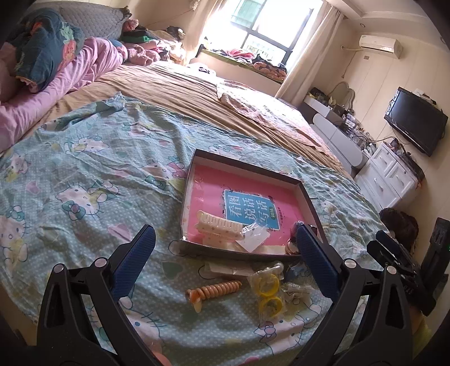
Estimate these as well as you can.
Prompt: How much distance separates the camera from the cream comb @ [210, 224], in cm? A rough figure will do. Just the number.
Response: 24

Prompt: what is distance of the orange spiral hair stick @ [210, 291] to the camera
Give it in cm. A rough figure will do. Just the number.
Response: 19

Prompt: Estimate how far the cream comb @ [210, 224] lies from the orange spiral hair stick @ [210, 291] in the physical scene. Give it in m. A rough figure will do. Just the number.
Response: 0.10

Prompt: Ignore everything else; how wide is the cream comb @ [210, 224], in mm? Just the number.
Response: 27

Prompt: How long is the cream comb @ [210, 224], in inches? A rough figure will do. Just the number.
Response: 3

